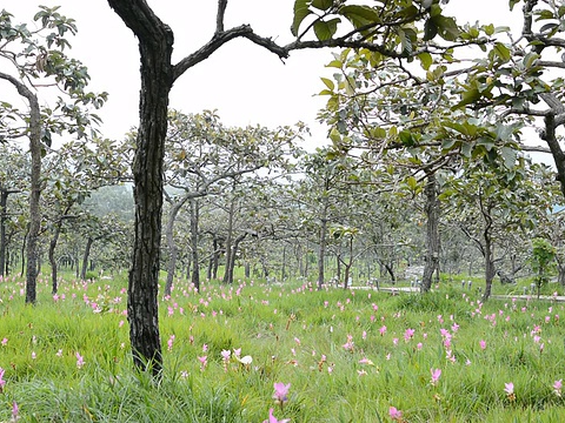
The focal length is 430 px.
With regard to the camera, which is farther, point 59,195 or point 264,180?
point 264,180

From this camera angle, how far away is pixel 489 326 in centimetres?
624

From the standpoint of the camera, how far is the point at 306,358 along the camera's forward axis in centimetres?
447

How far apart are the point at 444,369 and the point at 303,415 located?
4.54 ft

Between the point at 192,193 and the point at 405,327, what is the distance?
5.08 metres

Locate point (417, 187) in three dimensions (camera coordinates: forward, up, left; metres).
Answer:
(2.56, 0.14, -0.80)

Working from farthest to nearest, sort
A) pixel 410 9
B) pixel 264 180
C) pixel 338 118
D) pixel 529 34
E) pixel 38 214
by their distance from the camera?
pixel 264 180, pixel 38 214, pixel 529 34, pixel 338 118, pixel 410 9

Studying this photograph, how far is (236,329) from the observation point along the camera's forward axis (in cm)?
553

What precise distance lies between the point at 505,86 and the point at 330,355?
312cm

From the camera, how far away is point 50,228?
891cm

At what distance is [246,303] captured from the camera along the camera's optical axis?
7.44 m

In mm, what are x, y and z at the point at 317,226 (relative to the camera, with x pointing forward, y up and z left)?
(11571, -395, -932)

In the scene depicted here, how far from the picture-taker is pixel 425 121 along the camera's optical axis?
9.75 ft

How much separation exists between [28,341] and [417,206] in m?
8.91

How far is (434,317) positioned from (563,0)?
499 centimetres

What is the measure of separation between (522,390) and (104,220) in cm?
1475

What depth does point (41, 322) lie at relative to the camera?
4.65m

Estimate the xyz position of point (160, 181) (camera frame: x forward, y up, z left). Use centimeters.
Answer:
(231, 16, 66)

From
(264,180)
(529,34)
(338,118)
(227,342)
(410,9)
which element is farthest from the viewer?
(264,180)

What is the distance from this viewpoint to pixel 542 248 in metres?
9.24

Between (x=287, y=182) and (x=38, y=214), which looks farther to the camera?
(x=287, y=182)

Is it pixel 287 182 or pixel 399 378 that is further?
pixel 287 182

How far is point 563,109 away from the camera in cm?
385
